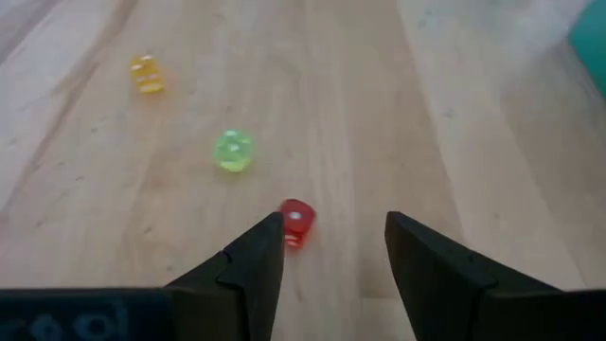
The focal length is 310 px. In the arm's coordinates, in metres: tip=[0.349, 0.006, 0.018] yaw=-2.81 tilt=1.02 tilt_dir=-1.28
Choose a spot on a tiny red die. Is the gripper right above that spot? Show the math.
Tiny red die: at (298, 227)
Where the gripper would land: (327, 243)
Error right in the picture ≈ -0.012 m
Error up in the picture ≈ 0.002 m
Picture right, in the arm's axes = (cos(yaw), sin(yaw)) = (cos(-2.81), sin(-2.81)) = (-0.946, -0.326)
Picture up, in the arm's axes = (-sin(yaw), cos(yaw)) = (0.326, -0.946)
Move = error right * picture right + error up * picture up = -0.012 * (-0.946, -0.326) + 0.002 * (0.326, -0.946) = (0.012, 0.002) m
New position = tip + move = (0.349, 0.006) + (0.012, 0.002) = (0.361, 0.008) m
Length of the move = sqrt(0.012^2 + 0.002^2) = 0.012 m
Lined up (within 0.02 m)? 0.012 < 0.02, so yes
